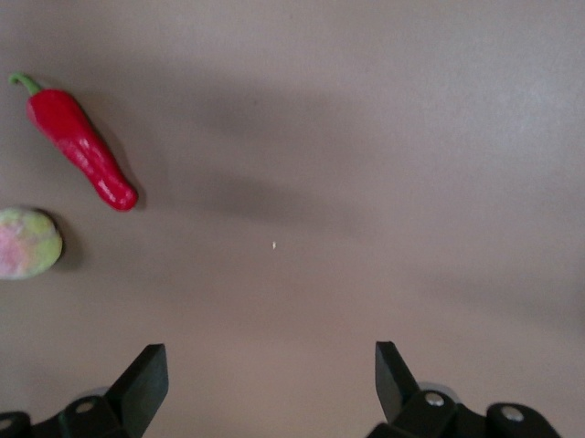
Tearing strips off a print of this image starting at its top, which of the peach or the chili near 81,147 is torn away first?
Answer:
the chili
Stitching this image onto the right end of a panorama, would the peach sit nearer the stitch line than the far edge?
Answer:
yes
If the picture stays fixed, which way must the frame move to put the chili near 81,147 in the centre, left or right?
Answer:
left
